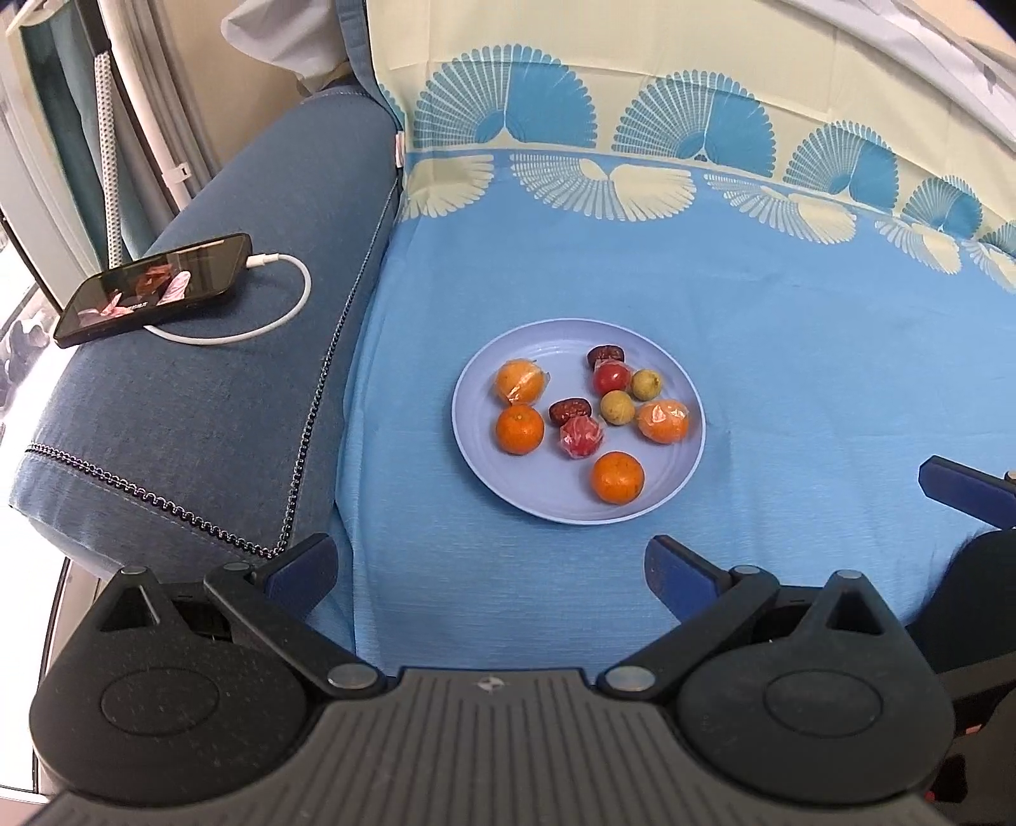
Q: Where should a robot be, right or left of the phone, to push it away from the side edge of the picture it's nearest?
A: left
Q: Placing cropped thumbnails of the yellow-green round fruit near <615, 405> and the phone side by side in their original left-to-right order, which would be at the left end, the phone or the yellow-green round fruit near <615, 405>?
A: the phone
